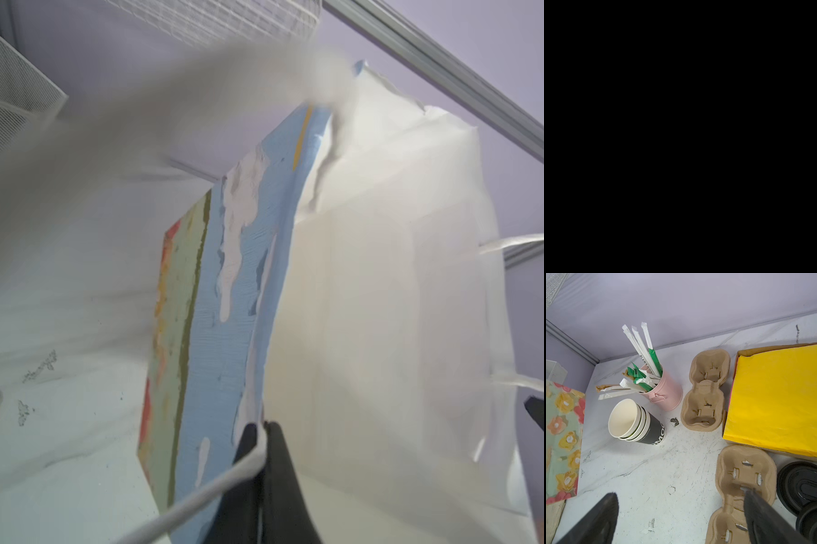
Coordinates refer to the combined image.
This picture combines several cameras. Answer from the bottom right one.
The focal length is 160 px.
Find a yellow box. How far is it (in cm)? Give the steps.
Location: (794, 399)
Edges: (792, 453), (800, 344)
Span in the image = √((800 − 792)² + (453 − 344)²) = 109 px
Real span ≈ 20.9 cm
Depth = focal length × real span / span in the image = 160 × 20.9 / 109 = 30.7 cm
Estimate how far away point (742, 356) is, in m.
0.391
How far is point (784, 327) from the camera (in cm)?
41.8
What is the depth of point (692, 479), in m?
0.387
